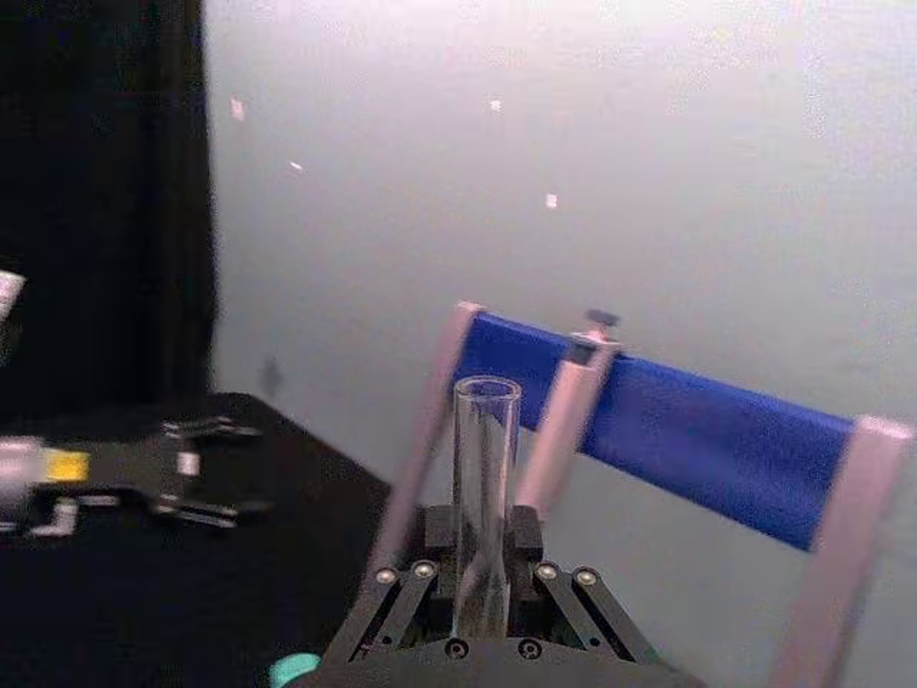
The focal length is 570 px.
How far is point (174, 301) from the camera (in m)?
0.98
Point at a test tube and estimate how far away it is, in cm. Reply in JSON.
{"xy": [476, 588], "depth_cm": 14.0}
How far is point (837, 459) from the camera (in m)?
0.27
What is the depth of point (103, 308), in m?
0.94
